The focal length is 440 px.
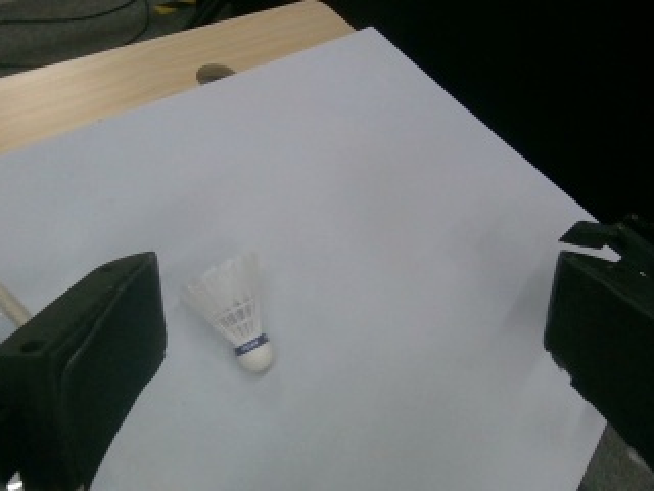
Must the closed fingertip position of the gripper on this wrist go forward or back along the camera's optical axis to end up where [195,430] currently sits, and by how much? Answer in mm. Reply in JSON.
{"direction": "forward", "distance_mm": 172}

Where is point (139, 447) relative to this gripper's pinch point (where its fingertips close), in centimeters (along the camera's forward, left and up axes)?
(15.7, 12.3, -11.9)

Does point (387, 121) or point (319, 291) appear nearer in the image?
point (319, 291)

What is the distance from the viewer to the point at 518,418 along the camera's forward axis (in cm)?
37.2

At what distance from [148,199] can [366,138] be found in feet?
0.81

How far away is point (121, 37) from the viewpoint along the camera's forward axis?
4.533ft

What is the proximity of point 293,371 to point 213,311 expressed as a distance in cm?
7.7

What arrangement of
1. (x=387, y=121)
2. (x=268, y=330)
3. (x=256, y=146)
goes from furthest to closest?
(x=387, y=121) → (x=256, y=146) → (x=268, y=330)

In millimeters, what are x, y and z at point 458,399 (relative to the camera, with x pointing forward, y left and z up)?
(363, -107, -125)

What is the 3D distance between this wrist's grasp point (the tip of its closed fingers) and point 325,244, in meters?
0.28

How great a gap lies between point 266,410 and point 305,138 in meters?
0.27

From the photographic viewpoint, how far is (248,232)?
0.38 m

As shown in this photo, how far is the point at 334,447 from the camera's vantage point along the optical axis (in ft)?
1.02

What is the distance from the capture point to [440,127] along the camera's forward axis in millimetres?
545

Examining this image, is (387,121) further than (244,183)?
Yes

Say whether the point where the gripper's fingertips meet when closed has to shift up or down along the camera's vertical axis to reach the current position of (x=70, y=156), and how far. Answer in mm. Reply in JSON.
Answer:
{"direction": "up", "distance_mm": 80}

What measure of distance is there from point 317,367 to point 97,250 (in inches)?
7.40

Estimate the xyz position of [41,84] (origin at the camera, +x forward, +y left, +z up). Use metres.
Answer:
(0.409, 0.273, 0.154)

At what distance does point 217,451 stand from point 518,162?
0.48m

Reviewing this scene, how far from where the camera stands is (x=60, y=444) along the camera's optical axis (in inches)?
2.33

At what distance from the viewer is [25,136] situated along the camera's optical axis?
14.74 inches

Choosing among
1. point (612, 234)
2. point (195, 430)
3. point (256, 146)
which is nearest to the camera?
point (195, 430)

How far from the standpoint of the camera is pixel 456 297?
1.366 feet

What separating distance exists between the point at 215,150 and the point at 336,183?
0.12 m

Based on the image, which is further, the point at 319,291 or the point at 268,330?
the point at 319,291

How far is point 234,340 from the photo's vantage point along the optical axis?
0.30 m

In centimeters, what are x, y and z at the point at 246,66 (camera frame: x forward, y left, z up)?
(51.9, 9.6, 21.2)
